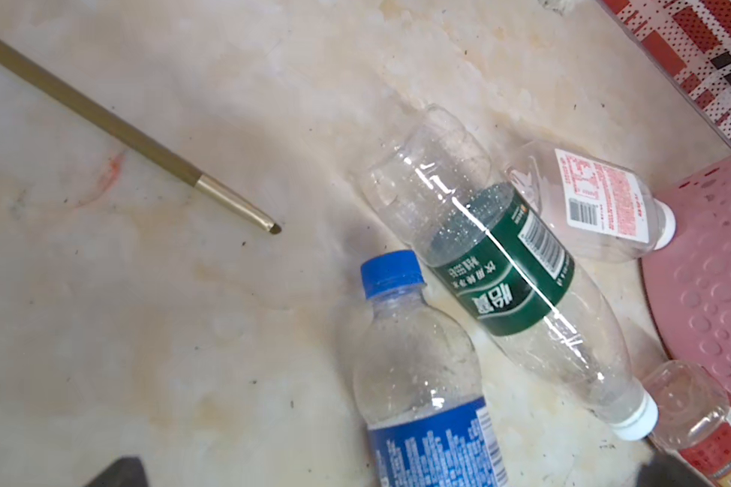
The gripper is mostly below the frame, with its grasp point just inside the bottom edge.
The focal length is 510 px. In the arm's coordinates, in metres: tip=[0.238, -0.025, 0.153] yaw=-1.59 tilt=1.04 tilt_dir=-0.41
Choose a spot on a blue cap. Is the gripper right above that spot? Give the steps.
Blue cap: at (386, 273)
Spot straight below the gripper: (197, 472)
Offset right in the picture ≈ 0.068 m
Offset up in the picture ≈ 0.080 m
Picture right, in the arm's axes = (cos(yaw), sin(yaw)) = (cos(-1.59), sin(-1.59)) = (-0.019, -1.000)
Picture up, in the arm's axes = (-sin(yaw), cos(yaw)) = (1.000, -0.019)
Move = offset right × picture right + offset up × picture up = 0.068 × (-0.019, -1.000) + 0.080 × (1.000, -0.019) = (0.079, -0.070) m
Target = tip + move = (0.238, -0.025) + (0.079, -0.070) = (0.317, -0.095) m
Length of the move = √(0.079² + (-0.070)²) = 0.106 m
Lined up (within 0.02 m)? 0.106 ≥ 0.02, so no
